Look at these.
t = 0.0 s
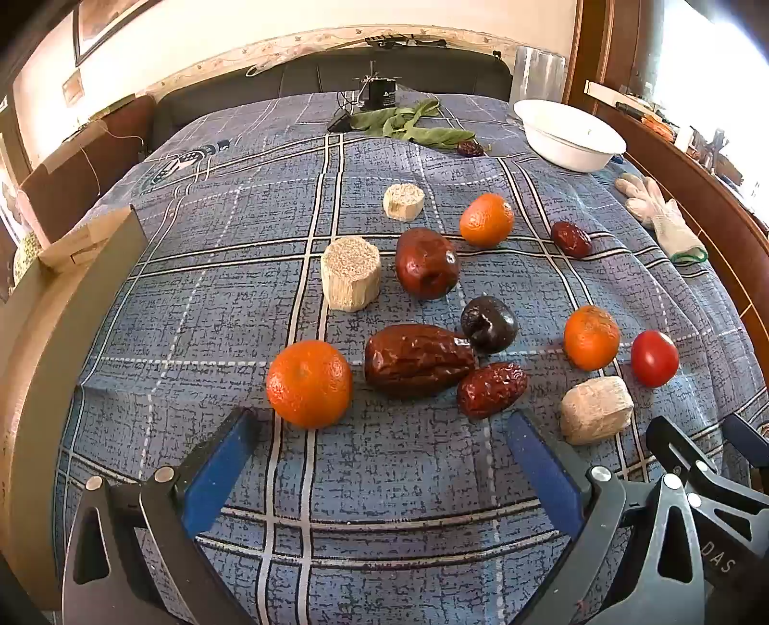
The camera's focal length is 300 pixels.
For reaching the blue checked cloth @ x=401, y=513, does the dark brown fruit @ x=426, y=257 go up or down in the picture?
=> down
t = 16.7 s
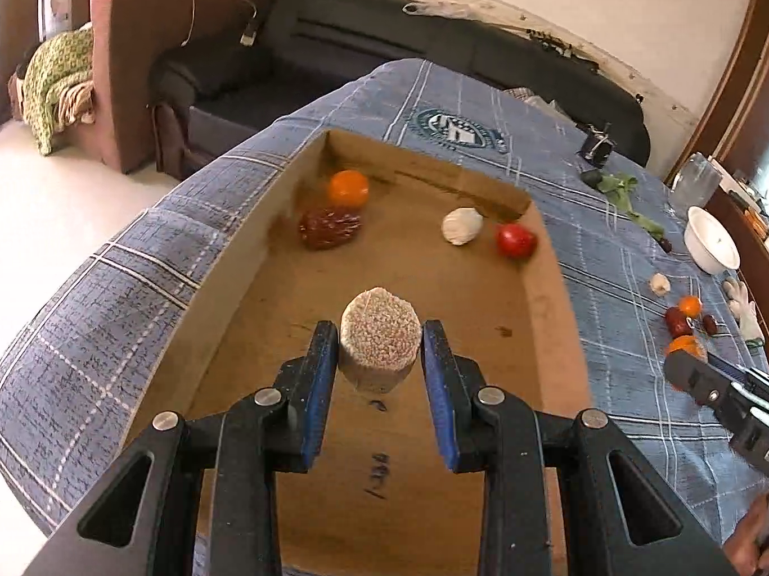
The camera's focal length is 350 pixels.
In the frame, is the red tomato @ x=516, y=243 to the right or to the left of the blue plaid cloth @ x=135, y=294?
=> right
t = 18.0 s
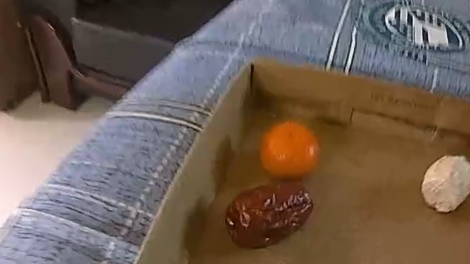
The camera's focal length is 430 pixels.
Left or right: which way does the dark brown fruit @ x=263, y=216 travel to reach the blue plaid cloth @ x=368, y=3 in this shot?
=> right
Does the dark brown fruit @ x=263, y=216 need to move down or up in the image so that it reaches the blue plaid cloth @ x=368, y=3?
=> up
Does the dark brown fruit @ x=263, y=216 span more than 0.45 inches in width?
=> yes
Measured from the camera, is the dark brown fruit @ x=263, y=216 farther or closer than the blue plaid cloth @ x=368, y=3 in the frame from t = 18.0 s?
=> closer
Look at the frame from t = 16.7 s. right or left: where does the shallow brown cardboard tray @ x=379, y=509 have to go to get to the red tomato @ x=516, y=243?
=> right
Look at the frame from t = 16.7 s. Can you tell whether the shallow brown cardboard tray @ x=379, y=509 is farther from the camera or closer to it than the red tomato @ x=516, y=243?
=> closer
